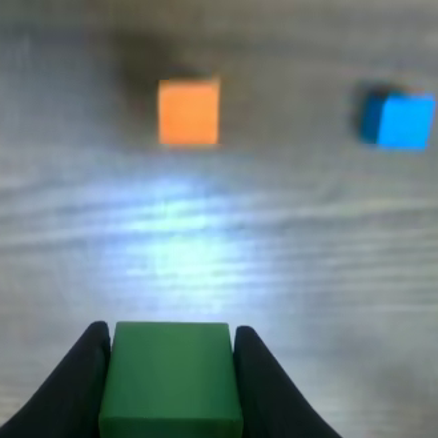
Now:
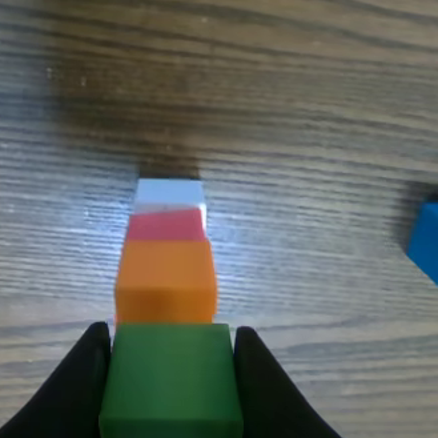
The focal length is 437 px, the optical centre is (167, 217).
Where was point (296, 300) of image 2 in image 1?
[280, 174]
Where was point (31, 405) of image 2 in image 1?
on the gripper
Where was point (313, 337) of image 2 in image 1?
[294, 208]
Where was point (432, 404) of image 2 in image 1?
[390, 272]
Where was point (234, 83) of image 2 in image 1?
[233, 7]
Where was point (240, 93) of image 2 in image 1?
[237, 14]
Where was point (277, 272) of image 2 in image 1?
[265, 151]
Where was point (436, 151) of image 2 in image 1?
[373, 57]
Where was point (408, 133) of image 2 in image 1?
[352, 44]
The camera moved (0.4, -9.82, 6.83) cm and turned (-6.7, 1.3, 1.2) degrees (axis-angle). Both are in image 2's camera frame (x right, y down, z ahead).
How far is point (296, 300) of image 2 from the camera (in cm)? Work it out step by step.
Same point in image 1: (280, 174)
Lens distortion: small
Corrected for the turn = (280, 174) rotated by (6.7, -1.3, -1.2) degrees = (270, 120)
Shift in y = 120 - 300 = -180 px
Pixels from centre = 120 - 217 = -97 px
Depth = (focal length * move down - pixels from centre * move ahead) / shift = (437 * (-9.82) - (-97) * 6.83) / (-180) = (-4291.34 - (-662.51)) / (-180) = -3628.83 / (-180) = 20.2 cm
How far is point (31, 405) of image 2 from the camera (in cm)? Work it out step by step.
Same point in image 1: it moves with the camera, so can't triangulate
Estimated depth ≈ 6.9 cm
